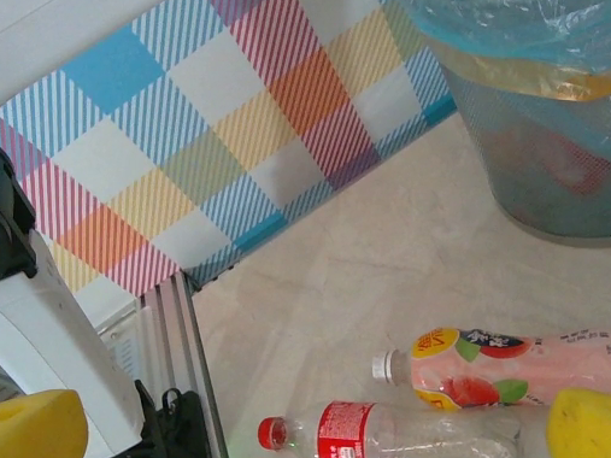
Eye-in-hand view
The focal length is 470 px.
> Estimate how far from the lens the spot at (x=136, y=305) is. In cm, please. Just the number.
72.7
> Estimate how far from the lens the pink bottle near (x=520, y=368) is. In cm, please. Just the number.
35.5
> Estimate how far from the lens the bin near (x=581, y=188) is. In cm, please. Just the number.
38.6
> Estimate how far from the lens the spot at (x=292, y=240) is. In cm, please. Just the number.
65.0
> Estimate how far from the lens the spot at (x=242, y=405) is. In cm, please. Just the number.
52.5
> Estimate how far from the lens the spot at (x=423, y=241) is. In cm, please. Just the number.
54.3
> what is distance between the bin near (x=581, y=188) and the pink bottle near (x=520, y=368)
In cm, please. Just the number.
15.6
